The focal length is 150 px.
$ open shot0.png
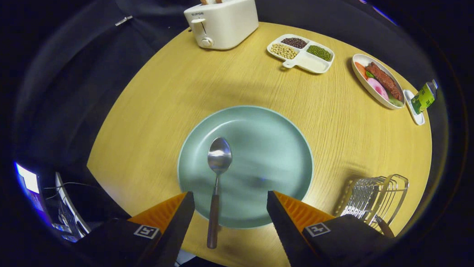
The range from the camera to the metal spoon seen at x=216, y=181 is 20.8 centimeters.
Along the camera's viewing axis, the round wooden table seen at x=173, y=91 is 30.6 centimeters out.
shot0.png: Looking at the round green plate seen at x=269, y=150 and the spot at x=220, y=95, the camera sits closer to the round green plate seen at x=269, y=150.
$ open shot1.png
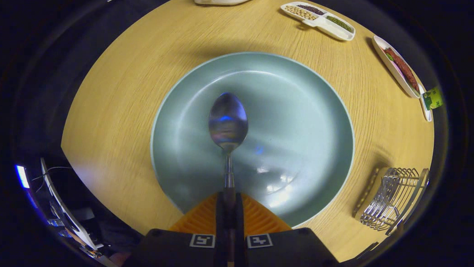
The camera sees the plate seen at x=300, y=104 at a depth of 14.6 centimeters.
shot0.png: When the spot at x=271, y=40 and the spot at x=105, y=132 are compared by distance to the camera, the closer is the spot at x=105, y=132.
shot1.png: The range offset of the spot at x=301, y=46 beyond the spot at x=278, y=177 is 3.1 centimeters.
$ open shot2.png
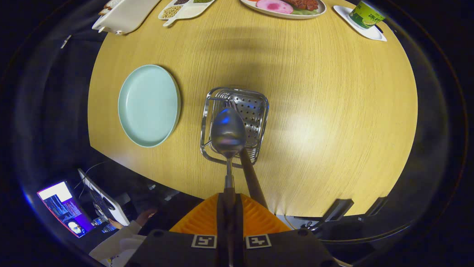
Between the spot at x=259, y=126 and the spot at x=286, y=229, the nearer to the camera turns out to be the spot at x=286, y=229.
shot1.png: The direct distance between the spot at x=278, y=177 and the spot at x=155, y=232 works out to 12.1 centimeters.
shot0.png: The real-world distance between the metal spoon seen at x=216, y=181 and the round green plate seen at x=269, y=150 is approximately 9.5 centimeters.
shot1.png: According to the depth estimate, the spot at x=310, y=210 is 11.7 centimeters from the camera.
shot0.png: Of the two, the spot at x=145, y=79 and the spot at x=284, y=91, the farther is the spot at x=145, y=79.
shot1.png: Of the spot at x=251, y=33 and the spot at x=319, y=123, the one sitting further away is the spot at x=251, y=33.
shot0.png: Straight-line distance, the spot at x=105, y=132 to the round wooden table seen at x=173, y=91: 24.7 centimeters.
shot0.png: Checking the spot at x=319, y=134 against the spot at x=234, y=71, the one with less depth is the spot at x=319, y=134.
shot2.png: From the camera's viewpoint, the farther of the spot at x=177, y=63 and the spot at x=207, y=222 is the spot at x=177, y=63.
